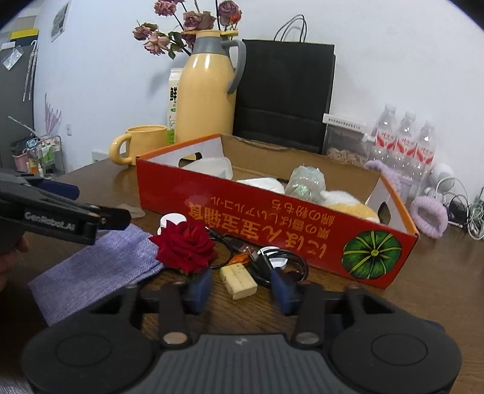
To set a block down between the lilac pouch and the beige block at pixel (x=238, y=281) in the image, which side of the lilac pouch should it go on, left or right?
right
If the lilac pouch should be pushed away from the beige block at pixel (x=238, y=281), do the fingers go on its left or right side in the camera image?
right
